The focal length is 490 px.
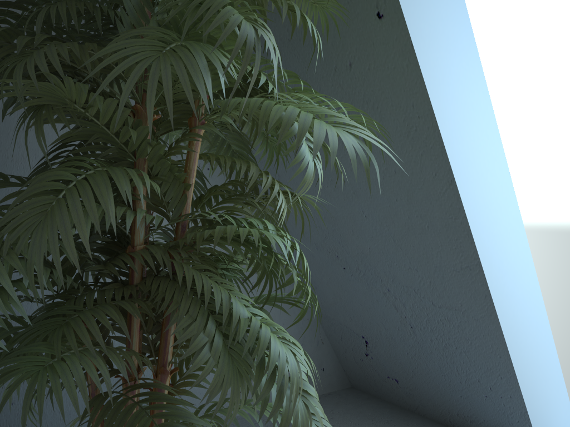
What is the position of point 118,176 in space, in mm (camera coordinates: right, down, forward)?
(-254, -57, 753)

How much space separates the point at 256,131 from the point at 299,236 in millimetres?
1314

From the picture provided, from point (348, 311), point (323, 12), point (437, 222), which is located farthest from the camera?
point (348, 311)

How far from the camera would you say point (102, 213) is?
0.82 metres

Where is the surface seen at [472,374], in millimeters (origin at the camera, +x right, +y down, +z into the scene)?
(800, 689, 2109)

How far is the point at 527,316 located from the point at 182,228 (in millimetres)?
1587

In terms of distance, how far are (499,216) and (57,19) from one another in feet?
4.98

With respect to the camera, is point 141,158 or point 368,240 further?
point 368,240

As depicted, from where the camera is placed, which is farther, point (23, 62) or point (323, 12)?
point (323, 12)

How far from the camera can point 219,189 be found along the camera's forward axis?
43.4 inches

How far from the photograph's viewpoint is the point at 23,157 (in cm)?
179

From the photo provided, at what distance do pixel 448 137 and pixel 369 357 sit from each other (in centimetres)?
149

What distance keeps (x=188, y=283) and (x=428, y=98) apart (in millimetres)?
990

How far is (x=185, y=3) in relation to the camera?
26.9 inches

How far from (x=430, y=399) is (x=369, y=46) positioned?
5.86ft

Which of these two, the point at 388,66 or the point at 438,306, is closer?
the point at 388,66

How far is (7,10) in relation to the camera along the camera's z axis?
1005mm

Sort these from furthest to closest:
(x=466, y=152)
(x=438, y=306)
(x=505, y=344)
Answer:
(x=438, y=306), (x=505, y=344), (x=466, y=152)

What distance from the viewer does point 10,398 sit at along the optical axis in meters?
1.17

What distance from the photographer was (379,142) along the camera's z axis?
1184mm

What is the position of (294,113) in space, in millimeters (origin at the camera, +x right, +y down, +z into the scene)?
(13, -138, 682)

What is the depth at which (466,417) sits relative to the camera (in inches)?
91.8

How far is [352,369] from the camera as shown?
2849mm
